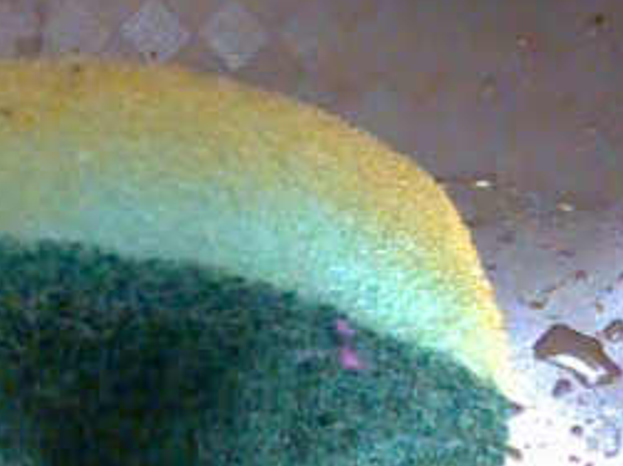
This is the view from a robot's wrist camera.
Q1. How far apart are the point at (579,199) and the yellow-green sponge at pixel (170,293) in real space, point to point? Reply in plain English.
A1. Straight-line distance, the point at (579,199) to the yellow-green sponge at pixel (170,293): 170 millimetres.

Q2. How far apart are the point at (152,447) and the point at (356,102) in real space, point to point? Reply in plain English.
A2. Straight-line distance, the point at (152,447) to the point at (356,102): 143 millimetres.

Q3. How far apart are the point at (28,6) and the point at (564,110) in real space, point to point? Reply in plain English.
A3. Straight-line distance, the point at (28,6) to the point at (564,110): 129 millimetres.

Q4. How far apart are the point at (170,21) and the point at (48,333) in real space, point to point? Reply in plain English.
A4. Straight-line distance, the point at (170,21) to the point at (48,333): 132 millimetres.

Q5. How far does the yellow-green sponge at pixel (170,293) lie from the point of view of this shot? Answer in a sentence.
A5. The estimated depth of the yellow-green sponge at pixel (170,293) from the camera is 66 millimetres.

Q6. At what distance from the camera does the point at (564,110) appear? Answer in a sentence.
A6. By my estimate, the point at (564,110) is 209 millimetres from the camera.

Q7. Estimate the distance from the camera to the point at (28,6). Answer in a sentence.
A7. Measured from the camera, the point at (28,6) is 175 millimetres away.

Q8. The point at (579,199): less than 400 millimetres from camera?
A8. Yes

